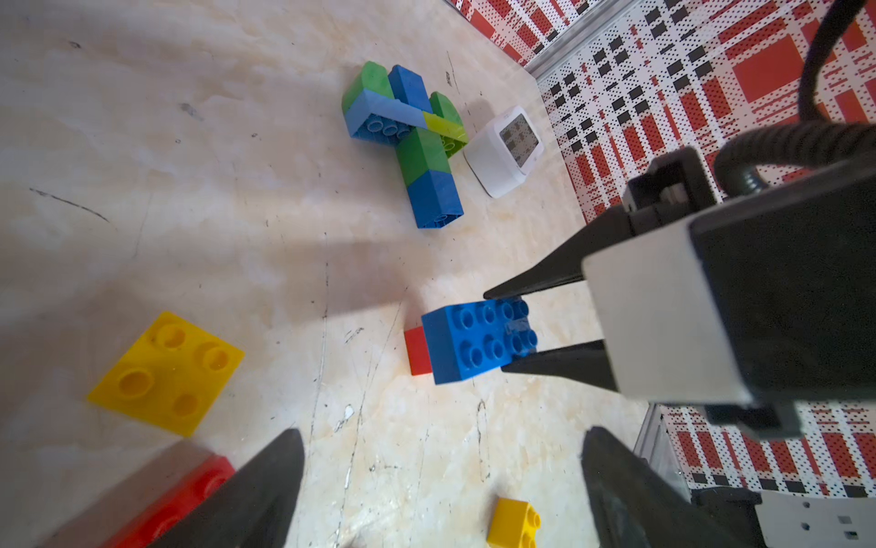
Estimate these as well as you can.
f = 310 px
<question>Align with the red brick at (416, 351): left or right?</question>
<answer>left</answer>
<question>Align with the small white gadget at (505, 152): left or right?</question>
<answer>right</answer>
